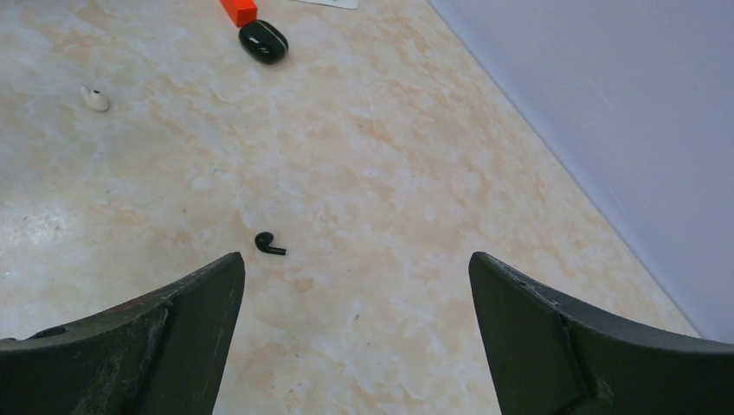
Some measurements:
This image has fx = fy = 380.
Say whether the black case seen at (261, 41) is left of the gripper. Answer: yes
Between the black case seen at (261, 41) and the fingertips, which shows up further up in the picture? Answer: the black case seen at (261, 41)
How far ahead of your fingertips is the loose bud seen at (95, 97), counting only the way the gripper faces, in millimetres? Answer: 211 mm
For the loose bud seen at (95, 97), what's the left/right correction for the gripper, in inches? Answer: left by 9.4 in
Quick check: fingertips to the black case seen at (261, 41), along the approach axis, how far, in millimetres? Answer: 335 mm
